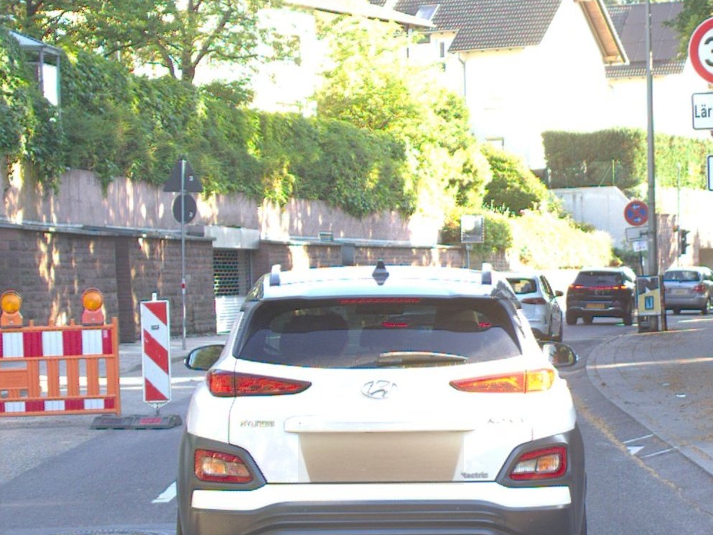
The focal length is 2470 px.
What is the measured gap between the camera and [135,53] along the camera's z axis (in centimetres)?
5968

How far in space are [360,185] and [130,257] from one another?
24.1m

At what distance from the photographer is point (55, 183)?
4785 centimetres

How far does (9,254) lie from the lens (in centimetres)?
4356

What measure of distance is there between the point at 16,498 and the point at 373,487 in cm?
820

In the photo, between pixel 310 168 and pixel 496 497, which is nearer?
pixel 496 497

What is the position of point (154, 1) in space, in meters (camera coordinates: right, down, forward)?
(-4.72, -6.18, 58.11)

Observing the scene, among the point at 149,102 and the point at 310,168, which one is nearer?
the point at 149,102

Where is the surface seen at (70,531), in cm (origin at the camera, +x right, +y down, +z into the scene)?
(-179, 164, 1554)

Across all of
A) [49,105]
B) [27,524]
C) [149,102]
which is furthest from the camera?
[149,102]

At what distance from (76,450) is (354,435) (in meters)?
12.4

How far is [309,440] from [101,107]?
42.9 metres

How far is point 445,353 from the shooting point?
10221 mm

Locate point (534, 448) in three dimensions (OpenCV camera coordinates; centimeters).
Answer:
(73, 74, 1011)

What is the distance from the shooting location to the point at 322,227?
70.7m

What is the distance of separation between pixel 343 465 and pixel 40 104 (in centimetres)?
3701

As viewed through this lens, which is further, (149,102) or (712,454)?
(149,102)

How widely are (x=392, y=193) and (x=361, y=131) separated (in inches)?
108

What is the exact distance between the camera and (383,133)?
77.8m

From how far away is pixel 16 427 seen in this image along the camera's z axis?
85.8 feet

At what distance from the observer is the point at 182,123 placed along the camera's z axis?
58.8m

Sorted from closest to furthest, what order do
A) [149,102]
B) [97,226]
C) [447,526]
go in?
[447,526] < [97,226] < [149,102]

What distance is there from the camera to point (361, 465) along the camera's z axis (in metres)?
10.0
